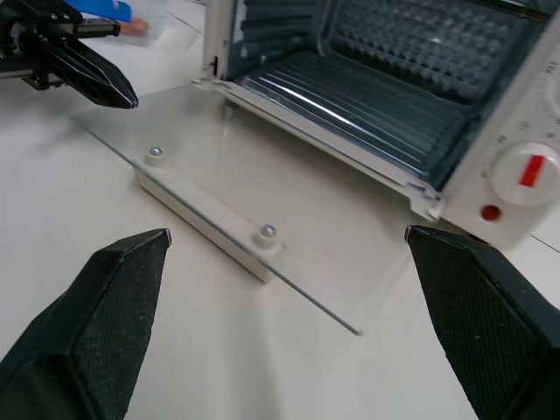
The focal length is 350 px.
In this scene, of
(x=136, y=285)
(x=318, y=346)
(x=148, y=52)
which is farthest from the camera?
(x=148, y=52)

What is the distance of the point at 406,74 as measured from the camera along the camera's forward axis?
415 mm

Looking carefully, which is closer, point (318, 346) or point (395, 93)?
point (318, 346)

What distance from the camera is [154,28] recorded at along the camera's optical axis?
0.549 m

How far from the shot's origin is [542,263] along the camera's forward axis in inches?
10.54

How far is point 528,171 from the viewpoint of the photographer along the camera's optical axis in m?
0.213

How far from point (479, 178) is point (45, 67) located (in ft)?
1.100

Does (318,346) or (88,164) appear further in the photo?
(88,164)

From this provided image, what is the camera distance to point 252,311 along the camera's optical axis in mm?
197

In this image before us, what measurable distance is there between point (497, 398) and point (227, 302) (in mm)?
154

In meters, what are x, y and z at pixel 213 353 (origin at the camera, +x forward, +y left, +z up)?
(0.177, 0.032, -0.074)

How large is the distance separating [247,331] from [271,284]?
0.035 m

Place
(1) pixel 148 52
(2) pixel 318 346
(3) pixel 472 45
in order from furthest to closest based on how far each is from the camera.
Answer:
(1) pixel 148 52 → (3) pixel 472 45 → (2) pixel 318 346

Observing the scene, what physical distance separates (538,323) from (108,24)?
1.205ft

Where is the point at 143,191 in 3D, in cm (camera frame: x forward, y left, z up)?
(25.9, 9.9, 1.4)

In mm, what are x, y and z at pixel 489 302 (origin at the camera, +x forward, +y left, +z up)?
(66, -42, -18)

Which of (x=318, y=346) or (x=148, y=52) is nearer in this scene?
(x=318, y=346)

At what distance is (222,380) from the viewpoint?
16.7cm

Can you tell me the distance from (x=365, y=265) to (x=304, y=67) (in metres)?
0.271

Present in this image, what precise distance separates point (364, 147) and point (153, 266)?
0.247 m

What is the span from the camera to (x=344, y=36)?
1.437 feet

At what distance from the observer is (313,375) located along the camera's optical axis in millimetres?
175

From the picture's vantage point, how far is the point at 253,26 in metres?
0.345
